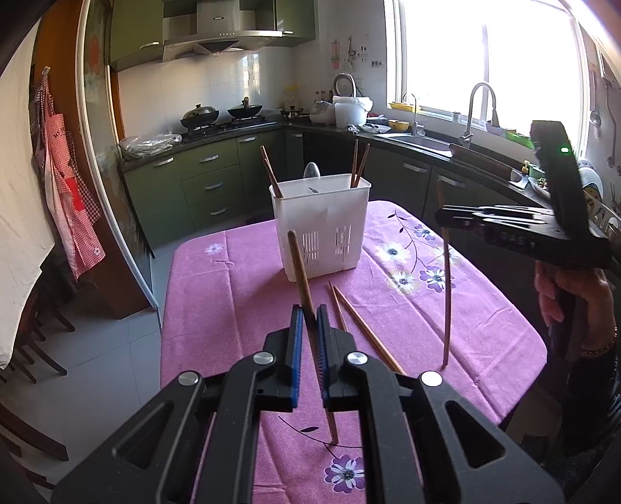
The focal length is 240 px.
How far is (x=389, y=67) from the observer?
1.277 meters

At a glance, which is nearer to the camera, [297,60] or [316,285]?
[316,285]

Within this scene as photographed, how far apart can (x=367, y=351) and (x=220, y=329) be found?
21.4 cm

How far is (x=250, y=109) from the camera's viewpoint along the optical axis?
165.1 centimetres

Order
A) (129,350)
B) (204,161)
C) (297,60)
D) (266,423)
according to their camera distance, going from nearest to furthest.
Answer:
(266,423)
(129,350)
(204,161)
(297,60)

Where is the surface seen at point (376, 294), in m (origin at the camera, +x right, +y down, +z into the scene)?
(0.112, 0.066, 0.377)

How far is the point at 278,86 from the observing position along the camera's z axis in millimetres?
1987

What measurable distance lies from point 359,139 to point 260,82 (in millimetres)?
1482

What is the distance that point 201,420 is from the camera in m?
0.056

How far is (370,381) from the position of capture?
0.067 meters

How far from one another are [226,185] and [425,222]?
1.436 m

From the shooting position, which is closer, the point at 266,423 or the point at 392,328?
the point at 266,423

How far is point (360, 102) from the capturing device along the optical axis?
123.3 centimetres

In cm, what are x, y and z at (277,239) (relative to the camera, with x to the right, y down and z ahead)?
(-6.6, -3.3, 51.3)

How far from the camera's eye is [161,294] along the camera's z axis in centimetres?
135.0

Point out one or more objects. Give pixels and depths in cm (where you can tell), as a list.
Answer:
- bright window [485, 58]
- steel hood [221, 39]
- dark counter [389, 144]: 100.3 cm
- stove [229, 126]: 167.1 cm
- floor [97, 368]

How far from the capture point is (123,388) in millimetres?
802

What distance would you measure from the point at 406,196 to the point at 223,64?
197.3 centimetres
